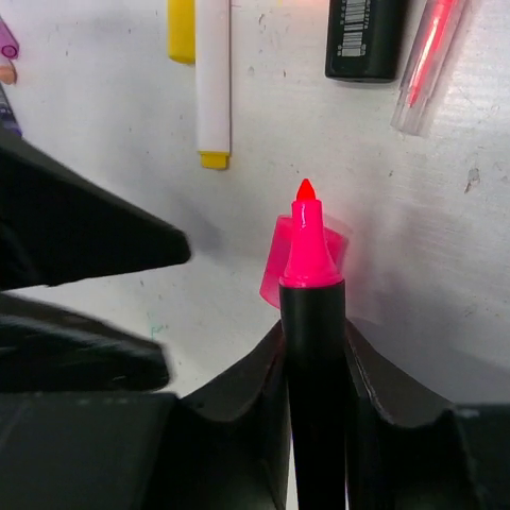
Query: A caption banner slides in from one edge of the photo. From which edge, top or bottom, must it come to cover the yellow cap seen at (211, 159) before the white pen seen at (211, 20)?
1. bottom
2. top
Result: 1. bottom
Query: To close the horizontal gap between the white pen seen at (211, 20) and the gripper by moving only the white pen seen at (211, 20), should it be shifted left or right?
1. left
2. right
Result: 2. right
